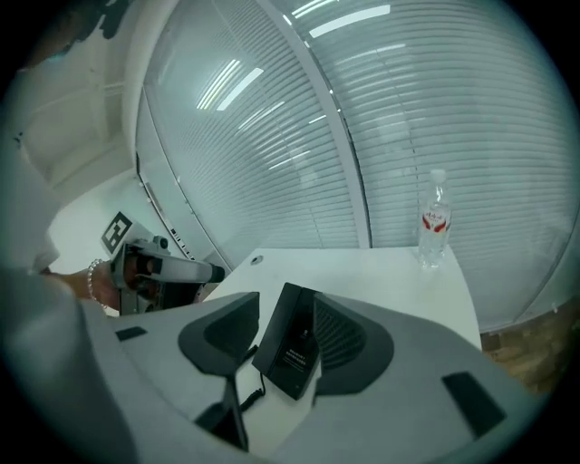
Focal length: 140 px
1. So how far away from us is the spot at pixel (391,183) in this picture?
It's about 315 mm away.
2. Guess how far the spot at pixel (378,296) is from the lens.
Approximately 269 mm.
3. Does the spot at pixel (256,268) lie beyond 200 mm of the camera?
Yes.
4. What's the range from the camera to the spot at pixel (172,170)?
816 mm, roughly.
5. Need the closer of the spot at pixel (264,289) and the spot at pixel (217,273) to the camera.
Should be the spot at pixel (217,273).
